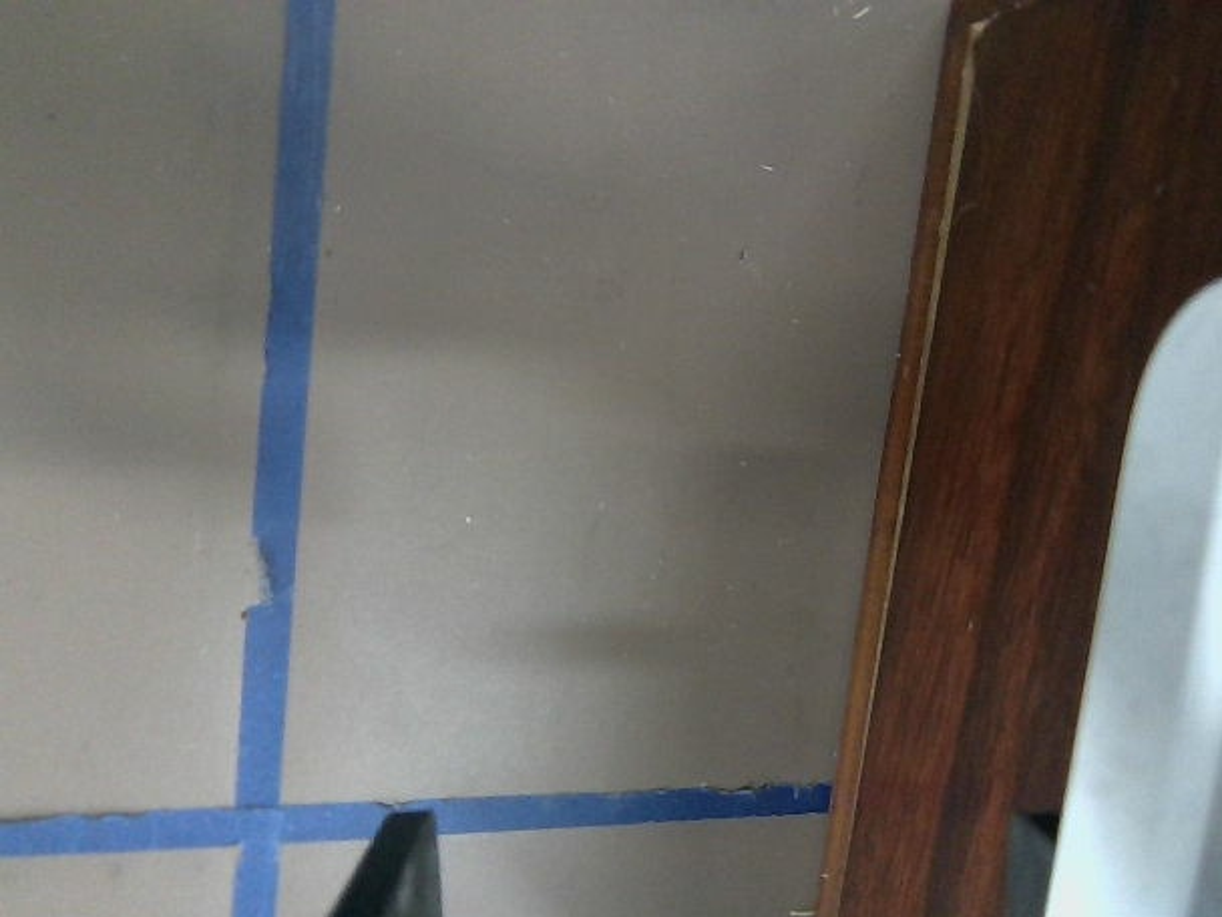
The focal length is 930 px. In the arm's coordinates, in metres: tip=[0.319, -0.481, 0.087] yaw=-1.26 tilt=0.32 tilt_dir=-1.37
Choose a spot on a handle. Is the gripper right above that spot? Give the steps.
Handle: at (1188, 644)
Where the gripper would land: (584, 664)
Gap right in the image ≈ 0.029 m
Gap up in the image ≈ 0.047 m
Image right, in the arm's axes = (cos(yaw), sin(yaw)) = (cos(-1.26), sin(-1.26)) = (0.306, -0.952)
Image up, in the arm's axes = (-sin(yaw), cos(yaw)) = (0.952, 0.306)
Move = gap right * image right + gap up * image up = 0.029 * (0.306, -0.952) + 0.047 * (0.952, 0.306) = (0.054, -0.013) m
New position = tip + move = (0.319, -0.481) + (0.054, -0.013) = (0.373, -0.494) m
Distance to move = sqrt(0.054^2 + (-0.013)^2) = 0.056 m
Lined up (within 0.02 m)? 0.056 >= 0.02, so no
